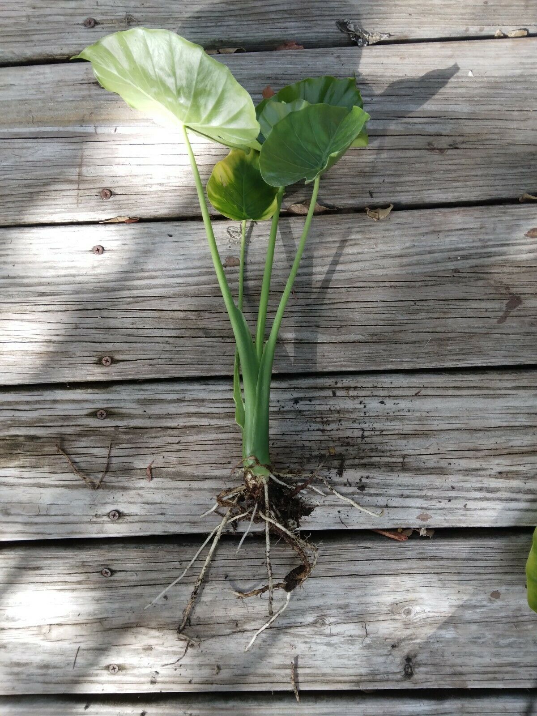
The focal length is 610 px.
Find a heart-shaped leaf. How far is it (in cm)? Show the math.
Pixel: (175, 84)
Endpoints: (96, 43), (257, 127)
Span in pixels = √((257 - 96)² + (127 - 43)²) = 182 px
True span ≈ 14.6 cm
Depth = focal length · true span / span in pixels = 610 · 14.6 / 182 = 48.9 cm
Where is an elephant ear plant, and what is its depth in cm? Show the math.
Pixel: (245, 195)
Endpoints: (198, 45), (283, 608)
Span in pixels = √((283 - 198)² + (608 - 45)²) = 569 px
True span ≈ 48.4 cm
Depth = focal length · true span / span in pixels = 610 · 48.4 / 569 = 51.9 cm
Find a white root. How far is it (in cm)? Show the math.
Pixel: (268, 550)
Endpoints: (265, 479), (270, 615)
Span in pixels = √((270 - 265)² + (615 - 479)²) = 136 px
True span ≈ 12.1 cm
Depth = focal length · true span / span in pixels = 610 · 12.1 / 136 = 54.3 cm
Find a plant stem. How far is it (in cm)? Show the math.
Pixel: (266, 361)
Endpoints: (249, 454), (318, 177)
Span in pixels = √((318 - 249)² + (454 - 177)²) = 285 px
True span ≈ 25.3 cm
Depth = focal length · true span / span in pixels = 610 · 25.3 / 285 = 54.2 cm
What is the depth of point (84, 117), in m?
0.604
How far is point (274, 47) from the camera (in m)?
0.603
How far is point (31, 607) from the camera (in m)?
0.597
